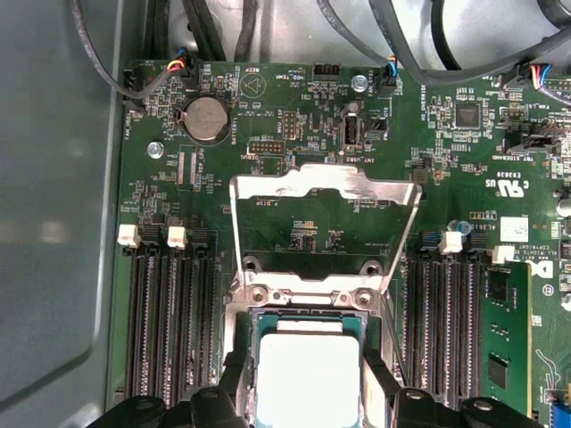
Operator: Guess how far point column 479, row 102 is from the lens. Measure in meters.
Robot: 0.167
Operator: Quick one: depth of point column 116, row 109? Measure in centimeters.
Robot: 16.2
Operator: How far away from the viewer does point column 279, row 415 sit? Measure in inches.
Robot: 5.9
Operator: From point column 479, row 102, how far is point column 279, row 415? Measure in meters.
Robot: 0.169
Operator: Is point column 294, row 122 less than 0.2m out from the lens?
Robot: Yes.
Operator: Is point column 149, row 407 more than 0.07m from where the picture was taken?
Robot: Yes.
